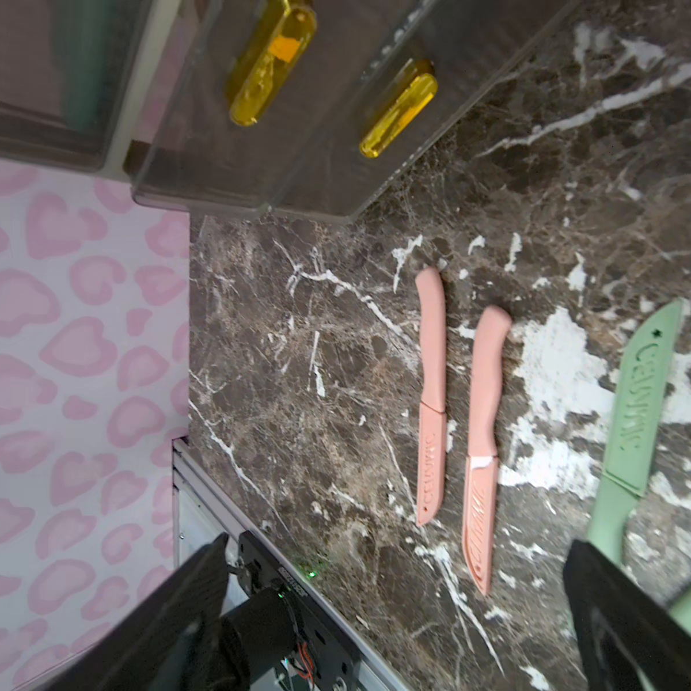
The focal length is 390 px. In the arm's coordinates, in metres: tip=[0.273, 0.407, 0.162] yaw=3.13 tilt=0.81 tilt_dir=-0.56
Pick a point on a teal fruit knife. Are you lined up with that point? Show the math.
Teal fruit knife: pixel (648, 353)
Where the gripper would land, going straight down: (583, 435)
Offset right in the image ≈ 0.028 m
Offset up in the image ≈ 0.042 m
Image right, in the arm's axes = (cos(yaw), sin(yaw)) = (cos(3.13), sin(3.13)) = (-1.000, 0.012)
Image up, in the arm's axes = (-sin(yaw), cos(yaw)) = (-0.012, -1.000)
Move = offset right × image right + offset up × image up = 0.028 × (-1.000, 0.012) + 0.042 × (-0.012, -1.000) = (-0.029, -0.042) m
New position = tip + move = (0.273, 0.407) + (-0.029, -0.042) = (0.244, 0.365) m
Distance to move = √((-0.029)² + (-0.042)²) = 0.051 m
Lined up (within 0.02 m)? 0.051 ≥ 0.02, so no
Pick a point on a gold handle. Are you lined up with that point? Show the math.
Gold handle: pixel (280, 39)
Where the gripper would land, going straight down: (583, 435)
Offset right in the image ≈ -0.060 m
Offset up in the image ≈ 0.143 m
Image right, in the arm's axes = (cos(yaw), sin(yaw)) = (cos(3.13), sin(3.13)) = (-1.000, 0.012)
Image up, in the arm's axes = (-sin(yaw), cos(yaw)) = (-0.012, -1.000)
Move = offset right × image right + offset up × image up = -0.060 × (-1.000, 0.012) + 0.143 × (-0.012, -1.000) = (0.058, -0.144) m
New position = tip + move = (0.273, 0.407) + (0.058, -0.144) = (0.331, 0.263) m
Distance to move = √(0.058² + (-0.144)²) = 0.155 m
Lined up (within 0.02 m)? 0.155 ≥ 0.02, so no
